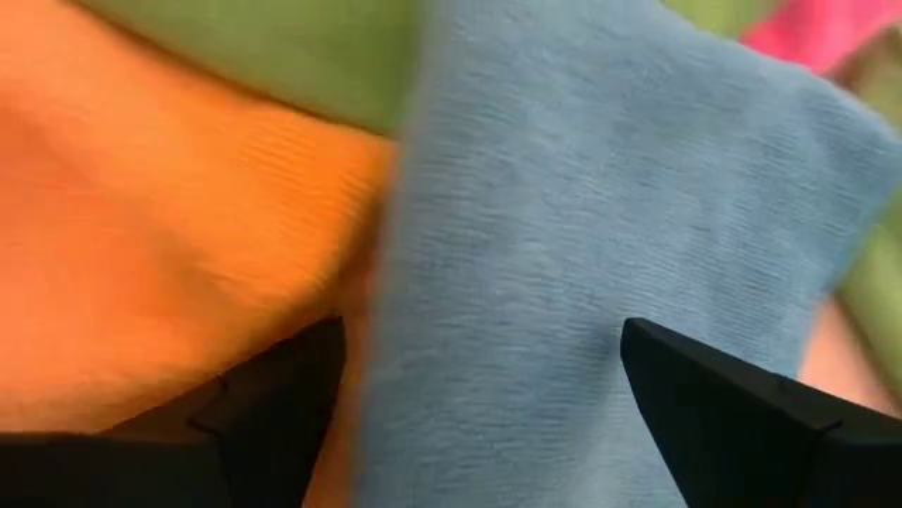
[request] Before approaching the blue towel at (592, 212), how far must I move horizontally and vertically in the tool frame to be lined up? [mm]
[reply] Move 24 millimetres right and 27 millimetres up.
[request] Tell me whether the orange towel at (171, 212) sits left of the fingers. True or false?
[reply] True.
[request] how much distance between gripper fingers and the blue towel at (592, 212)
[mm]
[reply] Something like 38 millimetres.
